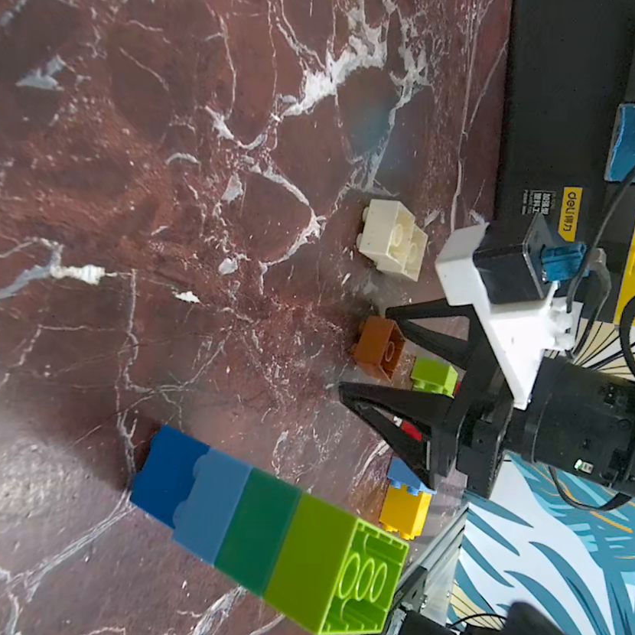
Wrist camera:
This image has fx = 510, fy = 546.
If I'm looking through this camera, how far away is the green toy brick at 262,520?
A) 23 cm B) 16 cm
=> B)
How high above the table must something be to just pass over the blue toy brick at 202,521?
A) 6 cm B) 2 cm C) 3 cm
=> A)
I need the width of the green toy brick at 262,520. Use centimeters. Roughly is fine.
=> 2 cm.
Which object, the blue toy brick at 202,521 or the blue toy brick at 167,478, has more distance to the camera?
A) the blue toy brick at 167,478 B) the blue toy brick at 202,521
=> A)
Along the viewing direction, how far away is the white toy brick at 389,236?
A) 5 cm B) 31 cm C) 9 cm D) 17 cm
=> B)
